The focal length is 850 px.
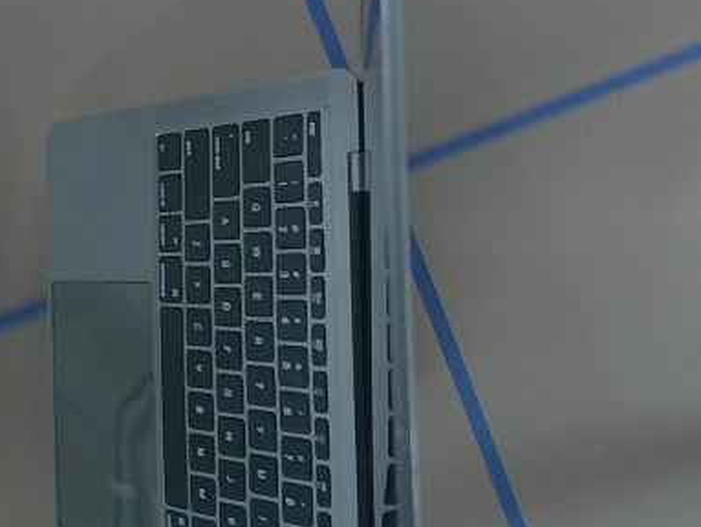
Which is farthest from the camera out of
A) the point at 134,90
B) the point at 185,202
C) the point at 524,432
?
the point at 524,432

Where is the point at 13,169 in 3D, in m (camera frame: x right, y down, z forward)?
(-0.195, -0.055, 0.489)

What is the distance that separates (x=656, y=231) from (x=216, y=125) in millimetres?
308

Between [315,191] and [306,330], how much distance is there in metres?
0.052

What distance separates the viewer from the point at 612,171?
0.524m

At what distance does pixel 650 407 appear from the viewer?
1.784 feet

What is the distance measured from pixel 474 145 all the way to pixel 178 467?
266mm

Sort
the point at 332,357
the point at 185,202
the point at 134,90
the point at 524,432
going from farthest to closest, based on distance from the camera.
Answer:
the point at 524,432 → the point at 134,90 → the point at 185,202 → the point at 332,357

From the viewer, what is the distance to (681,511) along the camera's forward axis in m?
0.553

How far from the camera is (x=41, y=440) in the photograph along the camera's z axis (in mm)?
508

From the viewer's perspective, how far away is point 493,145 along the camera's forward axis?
51.5 cm

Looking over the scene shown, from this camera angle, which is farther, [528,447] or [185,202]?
[528,447]

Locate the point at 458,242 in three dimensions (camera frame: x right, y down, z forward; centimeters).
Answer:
(6.6, -1.3, 52.0)

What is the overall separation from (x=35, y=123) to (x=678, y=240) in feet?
1.297

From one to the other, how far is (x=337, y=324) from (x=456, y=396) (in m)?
0.243

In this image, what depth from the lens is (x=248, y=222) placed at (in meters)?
0.336

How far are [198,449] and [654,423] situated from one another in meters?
0.322

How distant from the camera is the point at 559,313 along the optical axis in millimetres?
531

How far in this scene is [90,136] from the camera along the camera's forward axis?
41.1cm

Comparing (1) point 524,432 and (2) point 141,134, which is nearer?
(2) point 141,134

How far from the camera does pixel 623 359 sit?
1.766 ft

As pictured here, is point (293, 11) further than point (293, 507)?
Yes

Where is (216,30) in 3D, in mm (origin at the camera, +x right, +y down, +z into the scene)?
(-78, -136, 491)
